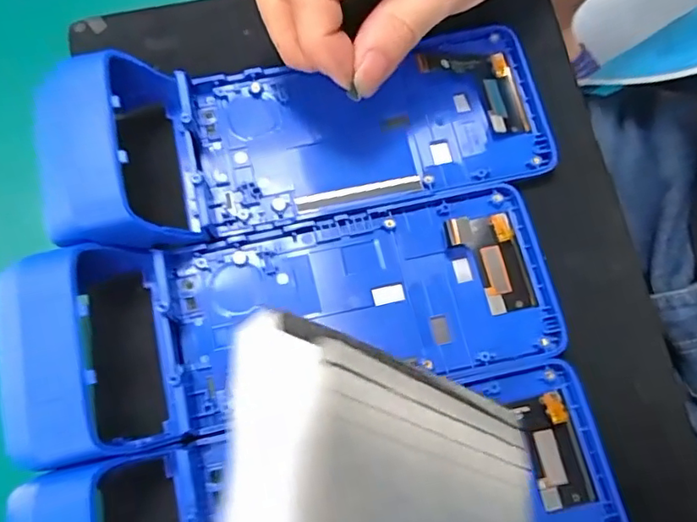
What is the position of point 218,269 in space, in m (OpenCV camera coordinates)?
(-0.058, 0.004, 0.246)

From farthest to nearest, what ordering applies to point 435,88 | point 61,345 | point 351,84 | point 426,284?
point 435,88, point 426,284, point 351,84, point 61,345

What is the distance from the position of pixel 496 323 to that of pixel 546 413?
0.135ft

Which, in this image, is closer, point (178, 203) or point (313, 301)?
point (313, 301)

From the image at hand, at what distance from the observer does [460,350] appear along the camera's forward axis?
24.4cm

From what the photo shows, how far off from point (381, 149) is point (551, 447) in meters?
0.149

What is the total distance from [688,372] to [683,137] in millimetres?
144

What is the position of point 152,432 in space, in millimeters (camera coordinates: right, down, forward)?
(-84, 73, 234)

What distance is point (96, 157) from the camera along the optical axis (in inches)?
8.59

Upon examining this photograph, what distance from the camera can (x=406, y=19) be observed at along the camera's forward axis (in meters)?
0.224

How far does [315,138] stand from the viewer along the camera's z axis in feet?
0.877

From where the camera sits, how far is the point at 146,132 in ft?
0.892

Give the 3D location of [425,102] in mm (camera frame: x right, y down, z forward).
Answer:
(37, -77, 276)

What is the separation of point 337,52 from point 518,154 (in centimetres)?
10.2

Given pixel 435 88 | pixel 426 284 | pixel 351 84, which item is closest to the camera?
pixel 351 84

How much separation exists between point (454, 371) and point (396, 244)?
6.0 centimetres

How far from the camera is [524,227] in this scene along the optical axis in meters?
0.261

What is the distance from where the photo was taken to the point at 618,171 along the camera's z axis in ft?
1.337

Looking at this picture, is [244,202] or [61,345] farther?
[244,202]

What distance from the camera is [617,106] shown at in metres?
0.419

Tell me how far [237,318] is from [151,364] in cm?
4.6

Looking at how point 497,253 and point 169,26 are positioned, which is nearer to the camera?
point 497,253

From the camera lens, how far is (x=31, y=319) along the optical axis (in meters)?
0.203
